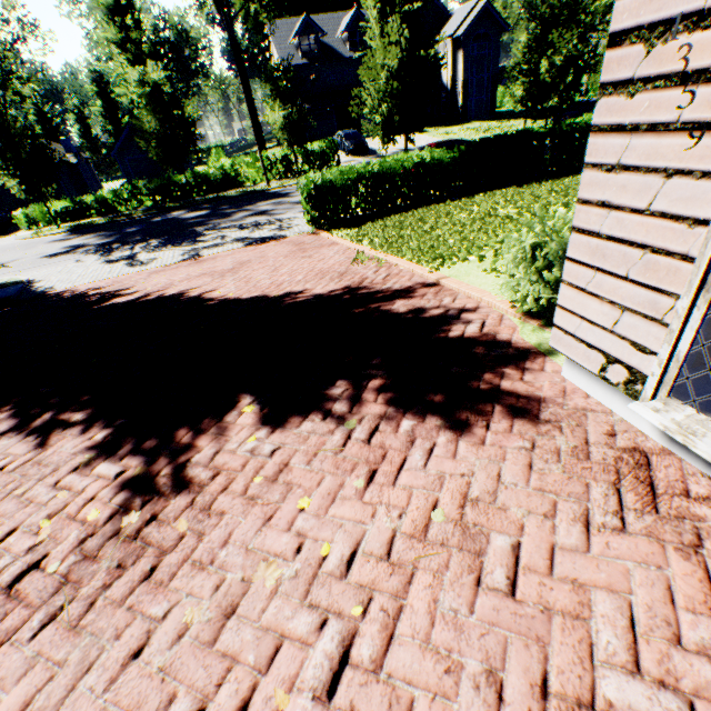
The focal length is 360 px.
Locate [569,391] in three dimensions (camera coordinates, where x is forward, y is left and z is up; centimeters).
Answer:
(296, -178, -30)

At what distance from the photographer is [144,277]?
35.5 ft

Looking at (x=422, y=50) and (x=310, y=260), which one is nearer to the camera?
(x=310, y=260)

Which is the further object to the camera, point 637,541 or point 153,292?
point 153,292

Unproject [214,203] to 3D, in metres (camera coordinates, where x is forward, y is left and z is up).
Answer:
(21.84, 8.64, 9.32)

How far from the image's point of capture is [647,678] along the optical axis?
147 centimetres

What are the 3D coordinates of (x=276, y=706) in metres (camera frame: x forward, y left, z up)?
(1.58, 0.35, -1.56)

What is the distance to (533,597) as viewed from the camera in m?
1.78

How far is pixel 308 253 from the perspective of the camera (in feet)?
31.0

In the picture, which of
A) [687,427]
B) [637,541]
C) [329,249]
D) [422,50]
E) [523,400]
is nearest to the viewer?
[637,541]

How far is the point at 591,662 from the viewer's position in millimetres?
1540

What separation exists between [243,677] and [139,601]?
824 mm

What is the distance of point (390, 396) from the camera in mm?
3281

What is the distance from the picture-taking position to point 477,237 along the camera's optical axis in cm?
734

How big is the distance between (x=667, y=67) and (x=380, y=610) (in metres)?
3.02

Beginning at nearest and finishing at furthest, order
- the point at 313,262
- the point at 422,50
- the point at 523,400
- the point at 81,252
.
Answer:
the point at 523,400
the point at 313,262
the point at 422,50
the point at 81,252

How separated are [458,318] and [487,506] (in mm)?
2587

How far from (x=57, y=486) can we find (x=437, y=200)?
1368 cm

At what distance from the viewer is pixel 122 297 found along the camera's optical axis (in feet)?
29.0

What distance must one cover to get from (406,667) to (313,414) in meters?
1.93

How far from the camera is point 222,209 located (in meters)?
19.7

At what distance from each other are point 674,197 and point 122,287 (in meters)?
11.7

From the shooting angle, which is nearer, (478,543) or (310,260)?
(478,543)
